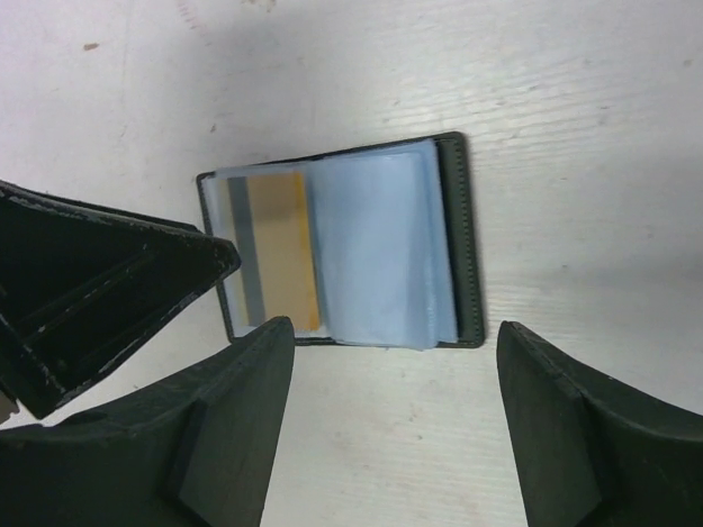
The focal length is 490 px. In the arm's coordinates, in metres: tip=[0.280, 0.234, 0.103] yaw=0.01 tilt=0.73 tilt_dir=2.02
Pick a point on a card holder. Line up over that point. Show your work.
Card holder: pixel (451, 275)
Spot straight below the gripper: (465, 266)
Gap right in the image ≈ -0.007 m
Gap up in the image ≈ -0.005 m
Image right, in the arm's axes = (cos(yaw), sin(yaw)) = (cos(0.01), sin(0.01)) = (1.000, 0.010)
Image up, in the arm's axes = (-sin(yaw), cos(yaw)) = (-0.010, 1.000)
Move = gap right * image right + gap up * image up = -0.007 * (1.000, 0.010) + (-0.005) * (-0.010, 1.000) = (-0.007, -0.005) m
Target = tip + move = (0.280, 0.234) + (-0.007, -0.005) = (0.273, 0.229) m
Distance to move = sqrt((-0.007)^2 + (-0.005)^2) = 0.009 m
Lined up before the move (within 0.02 m)? 0.009 < 0.02, so yes
